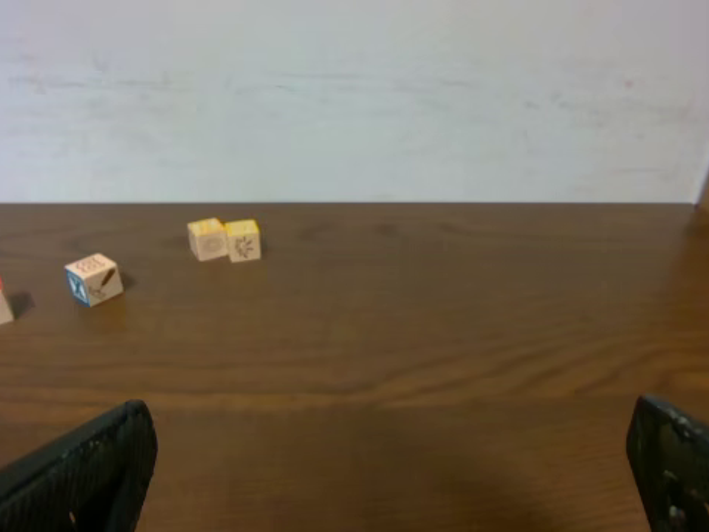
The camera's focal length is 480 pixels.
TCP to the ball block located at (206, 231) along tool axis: 14 inches
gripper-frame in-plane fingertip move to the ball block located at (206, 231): left: 7 inches, down: 4 inches
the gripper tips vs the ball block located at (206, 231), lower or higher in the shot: lower
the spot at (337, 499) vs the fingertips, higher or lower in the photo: lower
